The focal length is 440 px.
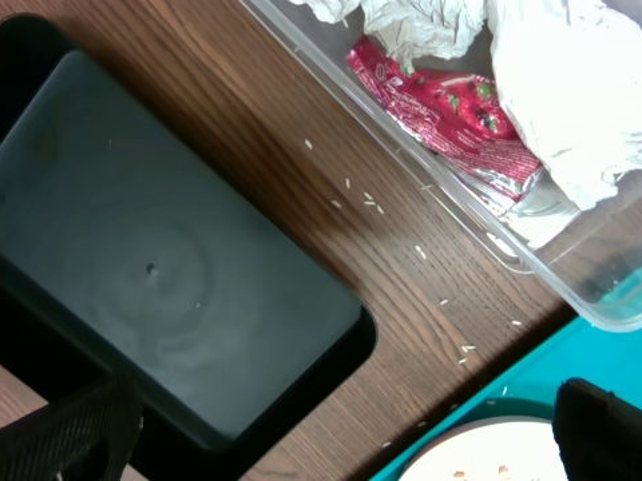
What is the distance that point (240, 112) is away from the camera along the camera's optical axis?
0.903ft

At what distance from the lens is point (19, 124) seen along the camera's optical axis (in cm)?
29.0

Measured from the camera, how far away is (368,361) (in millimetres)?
303

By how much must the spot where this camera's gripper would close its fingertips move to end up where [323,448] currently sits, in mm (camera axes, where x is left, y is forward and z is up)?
(3, 225, -120)

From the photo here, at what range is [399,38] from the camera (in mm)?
229

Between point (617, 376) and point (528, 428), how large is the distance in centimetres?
7.0

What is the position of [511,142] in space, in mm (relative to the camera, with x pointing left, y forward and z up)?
(-106, 235, 55)

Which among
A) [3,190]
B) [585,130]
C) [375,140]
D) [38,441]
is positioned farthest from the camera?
[3,190]

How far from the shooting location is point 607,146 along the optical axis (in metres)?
0.220

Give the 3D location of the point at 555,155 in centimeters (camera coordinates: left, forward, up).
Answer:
(-12.2, 21.7, 4.4)

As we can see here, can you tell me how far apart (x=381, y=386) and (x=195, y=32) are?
10.29 inches

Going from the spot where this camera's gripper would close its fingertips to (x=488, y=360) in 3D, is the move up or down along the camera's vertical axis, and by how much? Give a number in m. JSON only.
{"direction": "down", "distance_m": 0.049}

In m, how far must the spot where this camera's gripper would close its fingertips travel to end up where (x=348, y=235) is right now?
0.193

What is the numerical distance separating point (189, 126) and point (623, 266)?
0.292 m

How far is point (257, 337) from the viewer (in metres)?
0.304

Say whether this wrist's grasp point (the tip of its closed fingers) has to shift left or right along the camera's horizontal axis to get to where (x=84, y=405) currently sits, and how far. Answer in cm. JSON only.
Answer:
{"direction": "left", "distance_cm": 4.7}

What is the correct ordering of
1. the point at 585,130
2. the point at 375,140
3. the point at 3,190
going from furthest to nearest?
1. the point at 3,190
2. the point at 375,140
3. the point at 585,130

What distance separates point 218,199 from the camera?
286 millimetres

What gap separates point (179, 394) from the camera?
0.320m

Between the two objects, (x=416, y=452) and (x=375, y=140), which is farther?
(x=416, y=452)

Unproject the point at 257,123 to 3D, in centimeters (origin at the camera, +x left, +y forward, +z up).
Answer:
(3.9, 27.5, 7.3)

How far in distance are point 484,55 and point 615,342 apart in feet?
0.676

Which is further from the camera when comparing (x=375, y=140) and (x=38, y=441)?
(x=375, y=140)

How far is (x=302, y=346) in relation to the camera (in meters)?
0.302

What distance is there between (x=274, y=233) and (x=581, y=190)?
181 mm

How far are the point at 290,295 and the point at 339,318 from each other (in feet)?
0.118
